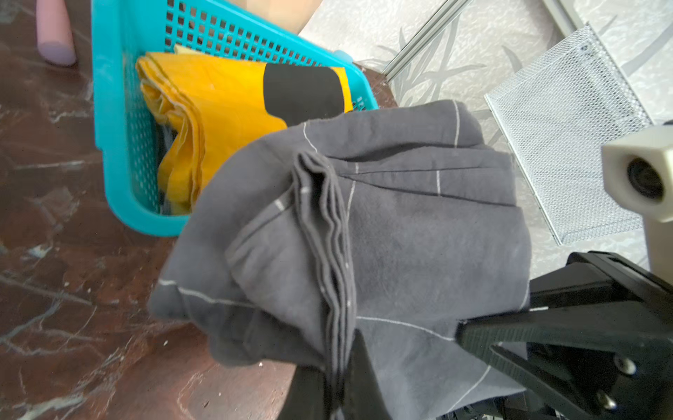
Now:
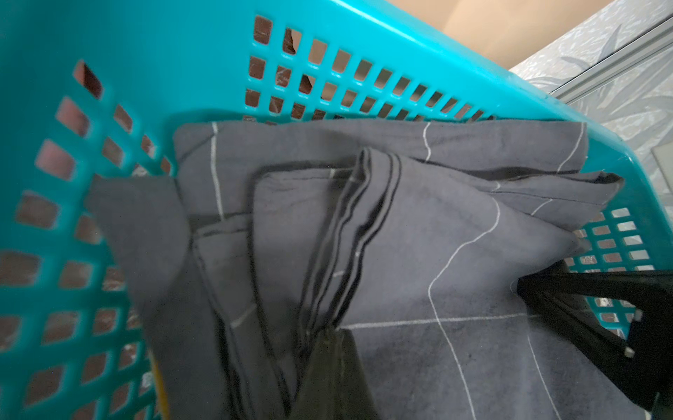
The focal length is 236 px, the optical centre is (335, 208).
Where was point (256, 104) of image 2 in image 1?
[165, 33]
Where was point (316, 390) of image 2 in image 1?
on the gripper
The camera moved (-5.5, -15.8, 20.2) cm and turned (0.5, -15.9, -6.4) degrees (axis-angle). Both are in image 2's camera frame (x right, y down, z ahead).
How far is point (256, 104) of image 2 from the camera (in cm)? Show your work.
In image 1: (165, 33)
Lens distortion: small, but non-square pixels can throw off triangulation
Depth: about 11.7 cm
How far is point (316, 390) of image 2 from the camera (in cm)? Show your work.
In image 1: it moves with the camera, so can't triangulate
Depth: about 6.4 cm
